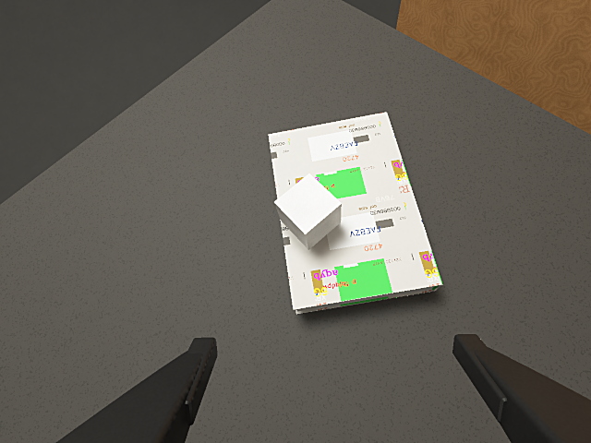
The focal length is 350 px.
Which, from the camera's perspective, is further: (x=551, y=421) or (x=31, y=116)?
(x=31, y=116)

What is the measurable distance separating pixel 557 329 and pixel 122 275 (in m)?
0.384

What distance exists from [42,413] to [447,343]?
0.345 metres

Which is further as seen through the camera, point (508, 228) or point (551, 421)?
point (508, 228)

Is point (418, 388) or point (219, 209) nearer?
point (418, 388)

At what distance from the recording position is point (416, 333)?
289mm

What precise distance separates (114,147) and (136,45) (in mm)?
1297

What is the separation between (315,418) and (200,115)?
0.333 metres

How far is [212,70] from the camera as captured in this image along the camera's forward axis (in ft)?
1.421

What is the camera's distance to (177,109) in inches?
16.31

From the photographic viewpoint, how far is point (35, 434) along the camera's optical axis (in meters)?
0.290

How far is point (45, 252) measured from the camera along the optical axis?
35.7 cm

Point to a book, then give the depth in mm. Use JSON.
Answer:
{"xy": [369, 219], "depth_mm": 306}

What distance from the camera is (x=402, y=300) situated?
301 mm

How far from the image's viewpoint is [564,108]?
2.091ft

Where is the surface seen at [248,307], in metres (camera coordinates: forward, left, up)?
(0.313, 0.042, -0.078)

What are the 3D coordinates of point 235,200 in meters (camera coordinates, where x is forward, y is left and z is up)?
(0.357, 0.061, 0.021)

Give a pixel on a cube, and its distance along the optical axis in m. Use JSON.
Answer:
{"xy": [308, 210], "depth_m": 0.273}

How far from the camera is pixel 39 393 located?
0.993 ft
